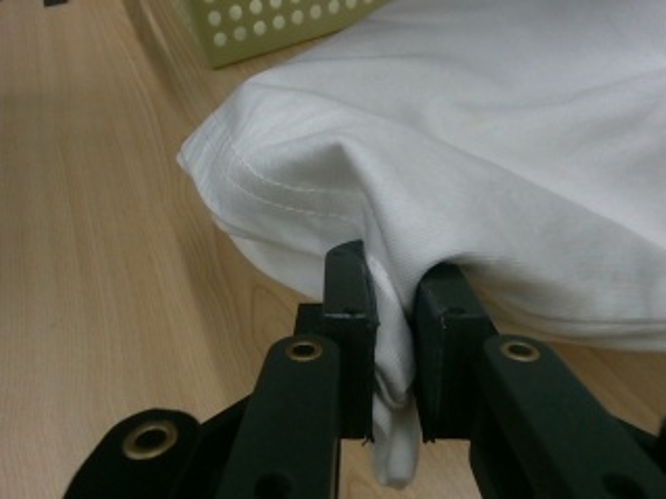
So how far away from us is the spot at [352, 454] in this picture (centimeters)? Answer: 17.6 cm
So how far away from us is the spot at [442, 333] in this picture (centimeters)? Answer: 7.4 cm
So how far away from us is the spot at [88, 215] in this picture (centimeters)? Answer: 26.2 cm
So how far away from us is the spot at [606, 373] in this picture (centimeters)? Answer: 18.8 cm
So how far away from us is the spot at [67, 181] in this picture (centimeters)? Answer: 27.9 cm
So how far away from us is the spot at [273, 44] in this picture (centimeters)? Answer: 34.3 cm
